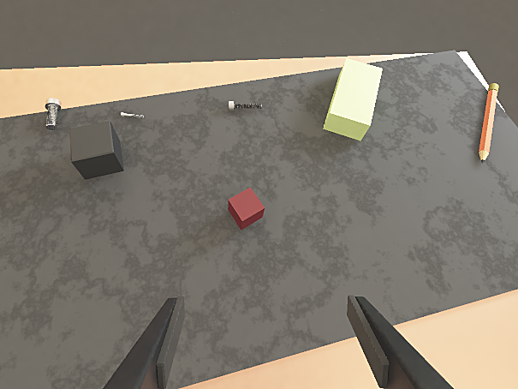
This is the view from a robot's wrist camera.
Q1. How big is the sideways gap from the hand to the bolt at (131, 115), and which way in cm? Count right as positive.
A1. -13.4

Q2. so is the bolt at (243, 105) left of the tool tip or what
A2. Yep.

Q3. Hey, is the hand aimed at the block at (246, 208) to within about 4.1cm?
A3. Yep.

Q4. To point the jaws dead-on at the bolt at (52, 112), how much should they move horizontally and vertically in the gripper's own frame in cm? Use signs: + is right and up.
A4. [-21.4, 5.7]

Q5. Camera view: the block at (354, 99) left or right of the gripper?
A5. right

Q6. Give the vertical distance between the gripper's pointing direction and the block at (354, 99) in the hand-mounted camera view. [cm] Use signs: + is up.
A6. 7.0

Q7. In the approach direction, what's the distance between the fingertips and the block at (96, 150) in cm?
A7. 18.2

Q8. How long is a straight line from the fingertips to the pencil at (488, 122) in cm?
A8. 38.0

